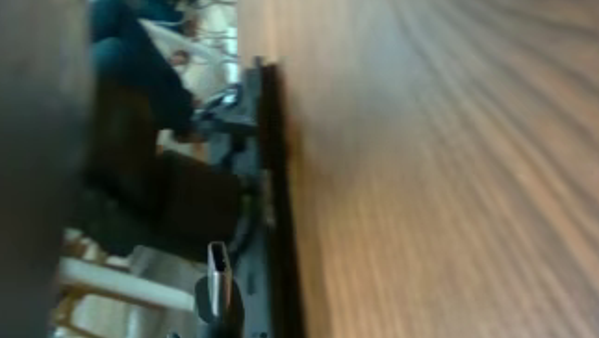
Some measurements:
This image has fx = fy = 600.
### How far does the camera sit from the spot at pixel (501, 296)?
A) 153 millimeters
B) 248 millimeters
B) 248 millimeters

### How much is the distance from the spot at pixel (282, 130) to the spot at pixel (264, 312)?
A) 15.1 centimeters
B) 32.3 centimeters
A) 15.1 centimeters

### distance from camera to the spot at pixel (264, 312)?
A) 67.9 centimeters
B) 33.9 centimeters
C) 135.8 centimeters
B) 33.9 centimeters

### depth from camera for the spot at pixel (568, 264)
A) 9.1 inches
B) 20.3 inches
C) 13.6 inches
A) 9.1 inches

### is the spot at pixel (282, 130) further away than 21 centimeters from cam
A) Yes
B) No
A) Yes

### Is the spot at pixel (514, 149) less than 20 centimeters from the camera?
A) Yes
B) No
B) No

